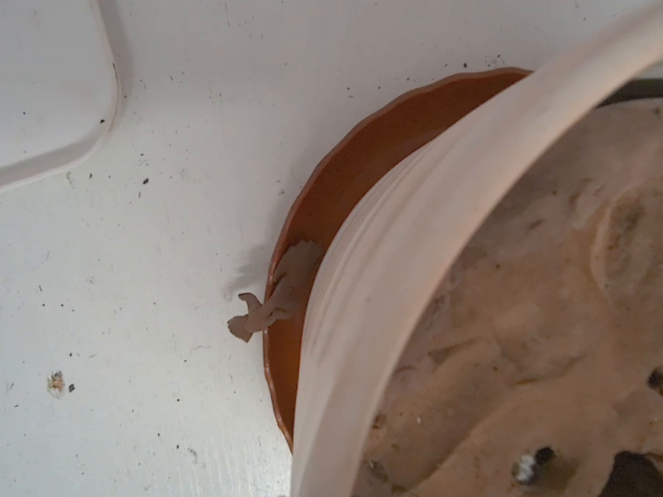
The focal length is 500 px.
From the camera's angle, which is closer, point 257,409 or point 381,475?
point 381,475

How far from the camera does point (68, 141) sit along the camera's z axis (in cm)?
19.9

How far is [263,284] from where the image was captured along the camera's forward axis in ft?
0.71

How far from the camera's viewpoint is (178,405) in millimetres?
218

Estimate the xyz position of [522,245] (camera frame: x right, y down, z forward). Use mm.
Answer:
(40, -1, 116)

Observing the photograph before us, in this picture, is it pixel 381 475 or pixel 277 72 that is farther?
pixel 277 72

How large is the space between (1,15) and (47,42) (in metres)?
0.02

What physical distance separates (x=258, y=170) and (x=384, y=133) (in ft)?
0.18

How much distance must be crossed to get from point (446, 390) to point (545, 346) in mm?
24

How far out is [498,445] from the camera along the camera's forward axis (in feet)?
0.40

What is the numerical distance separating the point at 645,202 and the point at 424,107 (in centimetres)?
10.9

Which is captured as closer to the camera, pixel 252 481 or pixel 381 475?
pixel 381 475

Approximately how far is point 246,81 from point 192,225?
0.06m

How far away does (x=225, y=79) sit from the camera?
206 millimetres

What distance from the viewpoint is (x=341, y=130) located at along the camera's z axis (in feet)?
0.70

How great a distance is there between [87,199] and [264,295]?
3.40 inches

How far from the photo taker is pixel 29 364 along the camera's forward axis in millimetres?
207

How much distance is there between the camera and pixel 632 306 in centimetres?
12.1

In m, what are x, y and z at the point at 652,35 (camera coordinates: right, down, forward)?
(0.048, -0.031, 0.082)

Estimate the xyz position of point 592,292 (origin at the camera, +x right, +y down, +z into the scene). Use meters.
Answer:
(0.056, 0.009, 0.120)

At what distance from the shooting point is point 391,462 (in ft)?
0.38
